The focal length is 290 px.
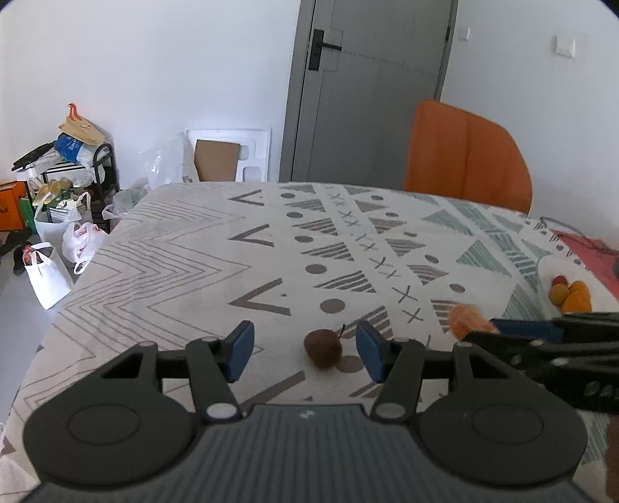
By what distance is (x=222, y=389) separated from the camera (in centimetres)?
6.9

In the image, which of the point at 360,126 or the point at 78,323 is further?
the point at 360,126

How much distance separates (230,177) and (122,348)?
1.460 meters

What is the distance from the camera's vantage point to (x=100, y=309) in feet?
0.582

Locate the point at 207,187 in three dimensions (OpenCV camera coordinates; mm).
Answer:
(-132, -95, 360)

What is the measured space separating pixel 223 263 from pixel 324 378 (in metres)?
0.132

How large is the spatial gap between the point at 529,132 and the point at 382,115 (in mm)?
842

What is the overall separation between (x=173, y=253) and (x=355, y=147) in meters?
1.505

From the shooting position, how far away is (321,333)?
0.174 m

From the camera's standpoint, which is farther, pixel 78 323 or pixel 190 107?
pixel 190 107

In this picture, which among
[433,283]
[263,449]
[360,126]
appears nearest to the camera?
[263,449]

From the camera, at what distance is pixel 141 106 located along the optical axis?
1210 mm

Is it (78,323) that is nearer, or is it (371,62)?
(78,323)

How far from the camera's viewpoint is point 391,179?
1.694m

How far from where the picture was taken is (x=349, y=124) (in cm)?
146.8

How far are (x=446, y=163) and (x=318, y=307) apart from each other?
60.9 centimetres

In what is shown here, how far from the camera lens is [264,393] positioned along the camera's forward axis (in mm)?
152

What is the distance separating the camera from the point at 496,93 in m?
0.967

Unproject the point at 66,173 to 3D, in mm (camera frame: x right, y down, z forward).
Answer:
(-1362, -485, 1144)

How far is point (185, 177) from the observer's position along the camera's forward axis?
1.300 meters

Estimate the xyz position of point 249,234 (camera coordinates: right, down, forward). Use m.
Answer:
(-0.057, -0.024, 0.281)

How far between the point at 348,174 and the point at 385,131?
342mm

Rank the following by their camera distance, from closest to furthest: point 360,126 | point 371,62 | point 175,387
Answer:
point 175,387, point 371,62, point 360,126
